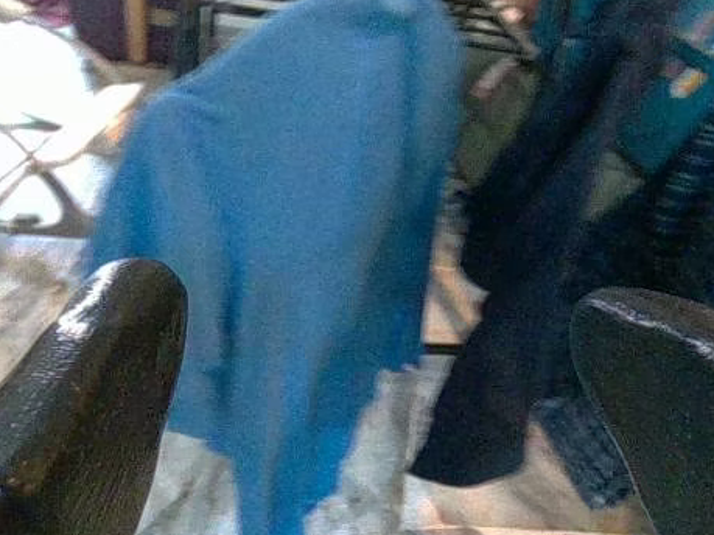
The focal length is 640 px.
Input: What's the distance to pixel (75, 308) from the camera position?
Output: 77 millimeters
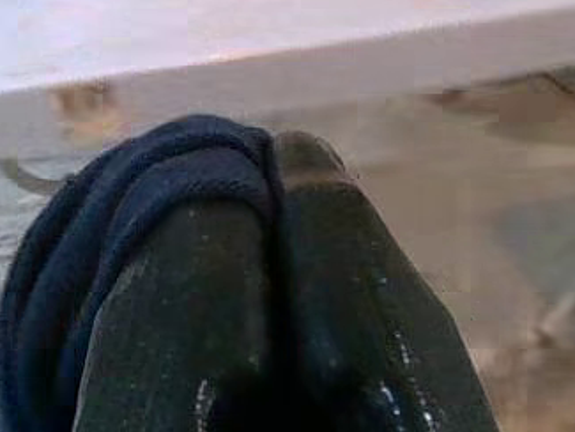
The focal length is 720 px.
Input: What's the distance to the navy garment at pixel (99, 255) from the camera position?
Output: 79 millimeters
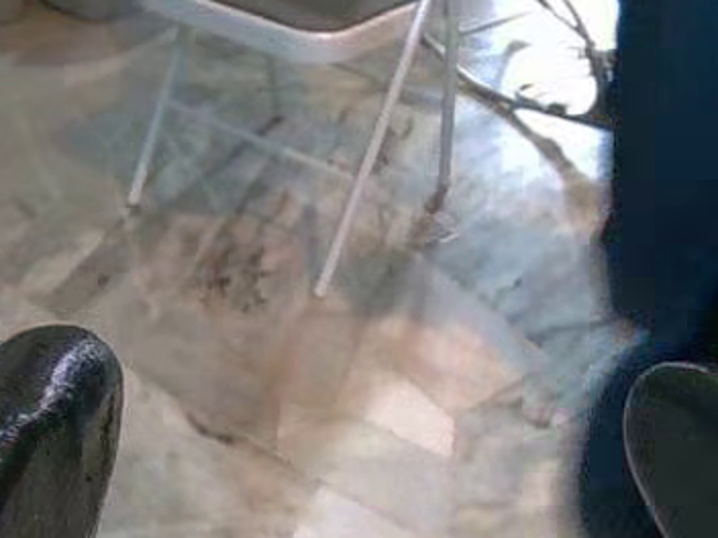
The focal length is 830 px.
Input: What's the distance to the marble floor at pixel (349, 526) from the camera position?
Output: 934 millimeters
